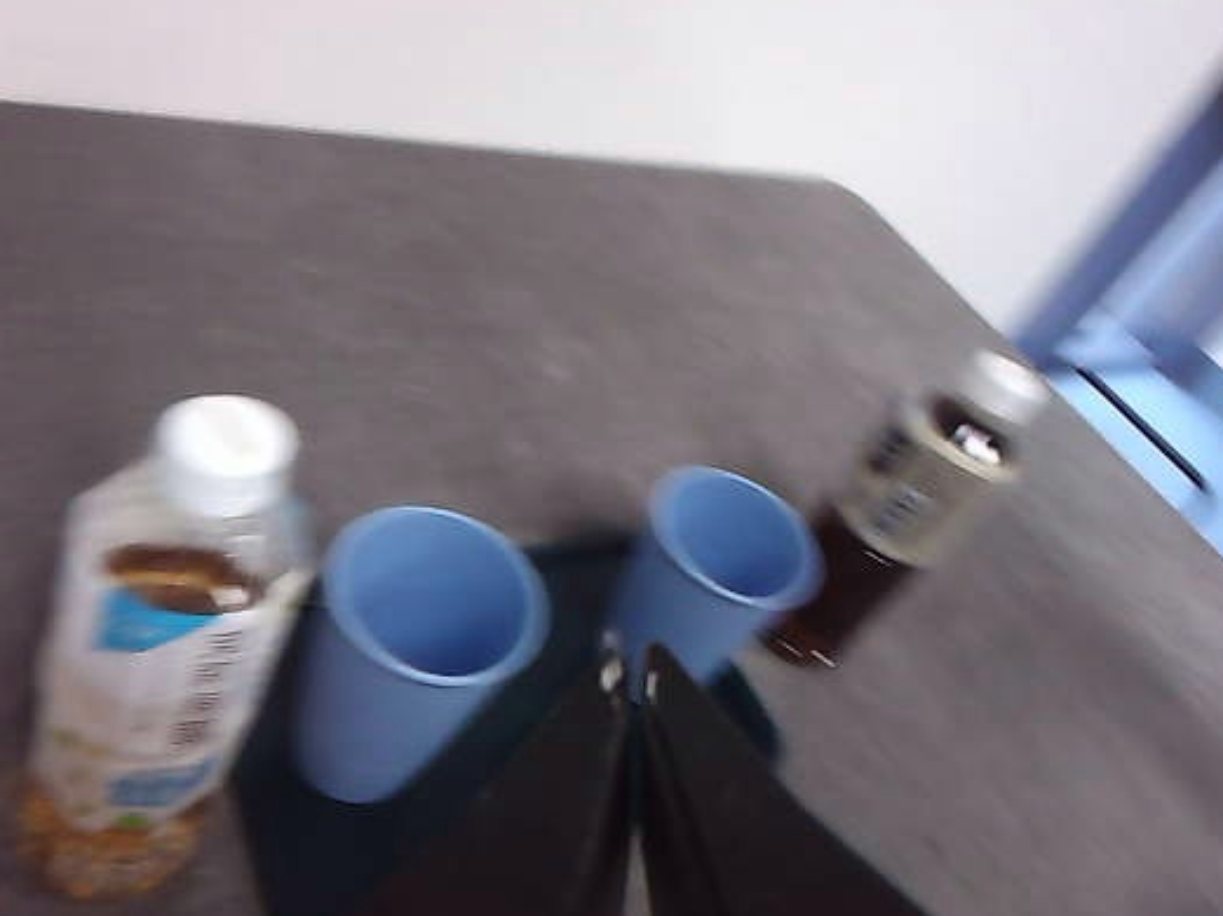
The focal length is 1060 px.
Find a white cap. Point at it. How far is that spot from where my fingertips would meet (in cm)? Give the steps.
Where the fingertips would meet: pixel (643, 680), depth ≈ 12.3 cm
White cap: pixel (224, 447), depth ≈ 28.3 cm
Forward = object depth − fingertip depth = 28.3 − 12.3 = 16.0 cm
Right of the fingertips ≈ -11.0 cm
Down from the fingertips ≈ -2.3 cm
Straight-line distance = √(forward² + right² + down²) = √(16.0² + (-11.0)² + (-2.3)²) = 19.6 cm
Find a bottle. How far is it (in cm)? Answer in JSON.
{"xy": [186, 550], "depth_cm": 28.7}
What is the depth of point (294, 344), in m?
0.649
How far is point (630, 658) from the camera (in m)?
0.536
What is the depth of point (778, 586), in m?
0.526
